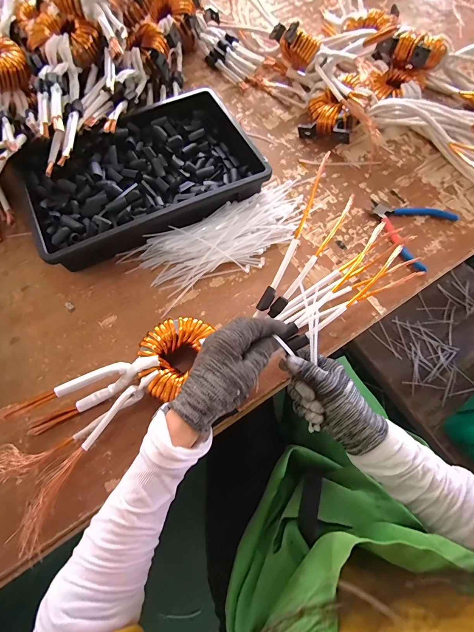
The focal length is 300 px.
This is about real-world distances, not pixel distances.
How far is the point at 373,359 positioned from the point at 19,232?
3.331 ft

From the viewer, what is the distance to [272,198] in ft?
1.743

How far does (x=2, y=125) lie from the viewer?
0.451 meters

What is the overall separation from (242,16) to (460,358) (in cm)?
119.4

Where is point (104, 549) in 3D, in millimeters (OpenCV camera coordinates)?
(-111, 194, 255)

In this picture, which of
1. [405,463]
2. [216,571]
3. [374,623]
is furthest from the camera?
[216,571]

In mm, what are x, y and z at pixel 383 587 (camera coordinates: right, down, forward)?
(127, 235, 268)

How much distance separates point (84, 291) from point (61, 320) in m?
0.054

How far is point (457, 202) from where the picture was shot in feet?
1.762

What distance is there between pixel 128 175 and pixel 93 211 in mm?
91

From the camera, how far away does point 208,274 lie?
18.87 inches

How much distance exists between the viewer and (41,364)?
42.5cm

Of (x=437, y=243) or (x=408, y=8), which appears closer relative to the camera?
(x=437, y=243)

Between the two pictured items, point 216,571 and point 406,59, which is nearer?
point 216,571

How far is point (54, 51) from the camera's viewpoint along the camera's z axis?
1.654 feet

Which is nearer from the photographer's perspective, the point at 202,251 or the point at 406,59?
the point at 202,251

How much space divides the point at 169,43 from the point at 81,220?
41.6 centimetres

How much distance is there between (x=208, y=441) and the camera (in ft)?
0.986

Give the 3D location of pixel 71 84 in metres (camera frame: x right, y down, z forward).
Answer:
(-0.286, -0.401, 0.515)

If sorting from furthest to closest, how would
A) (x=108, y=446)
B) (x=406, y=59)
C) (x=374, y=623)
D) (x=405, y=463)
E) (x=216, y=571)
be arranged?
(x=406, y=59)
(x=216, y=571)
(x=108, y=446)
(x=405, y=463)
(x=374, y=623)

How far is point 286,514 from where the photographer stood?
409 mm

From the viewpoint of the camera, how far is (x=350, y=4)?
2.200 feet

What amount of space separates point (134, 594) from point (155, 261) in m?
0.396
